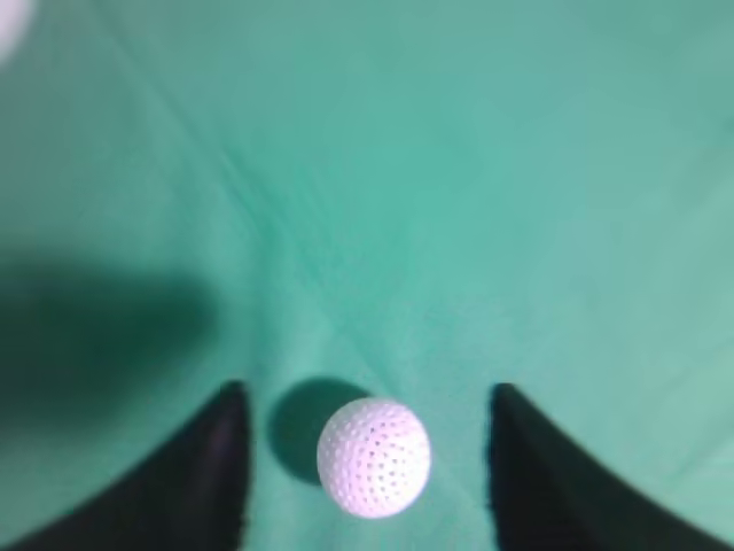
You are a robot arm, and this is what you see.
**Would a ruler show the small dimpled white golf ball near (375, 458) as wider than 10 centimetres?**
No

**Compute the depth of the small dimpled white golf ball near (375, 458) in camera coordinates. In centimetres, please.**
20.8 centimetres

